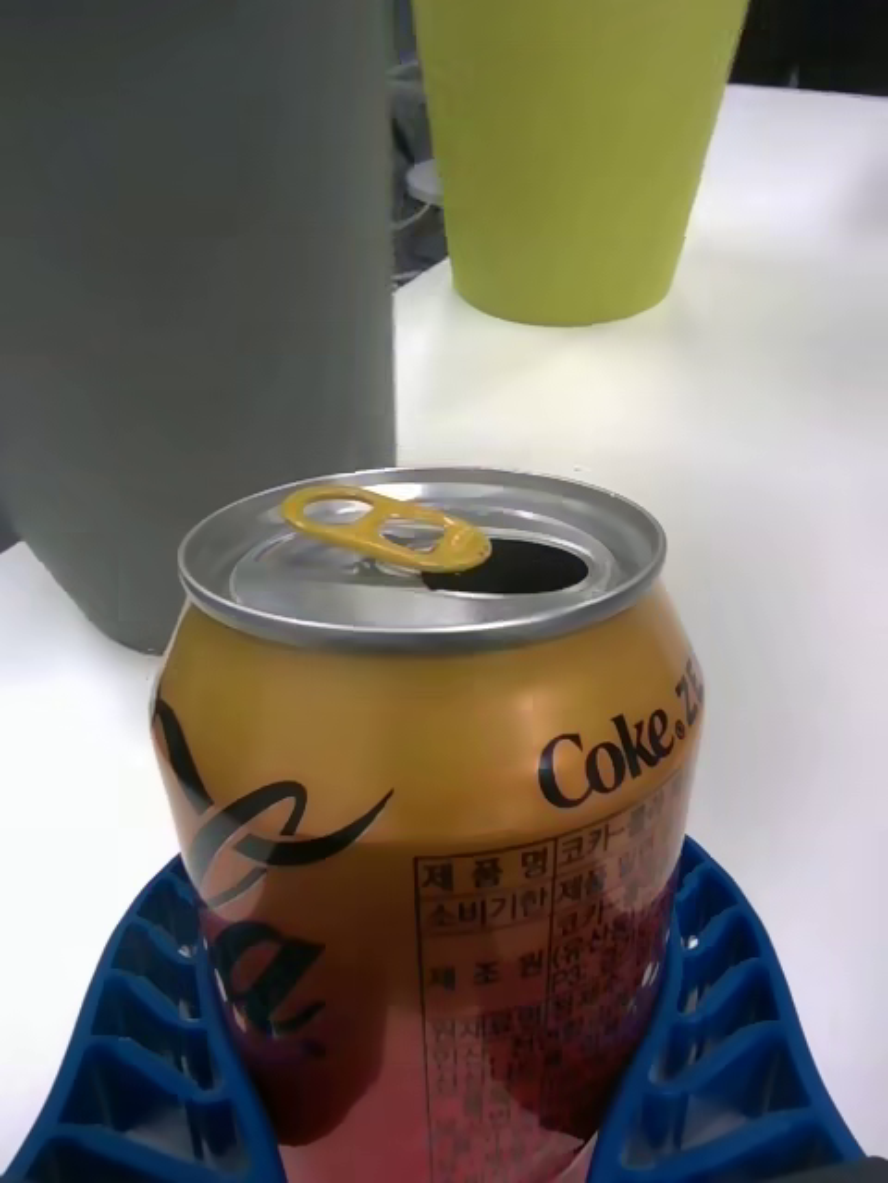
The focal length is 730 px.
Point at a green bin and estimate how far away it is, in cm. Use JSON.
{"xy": [565, 159], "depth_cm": 40.3}
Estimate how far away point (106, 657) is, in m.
0.314
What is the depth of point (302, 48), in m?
0.173
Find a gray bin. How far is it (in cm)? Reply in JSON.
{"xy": [195, 298], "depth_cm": 19.4}
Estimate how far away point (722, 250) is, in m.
0.550
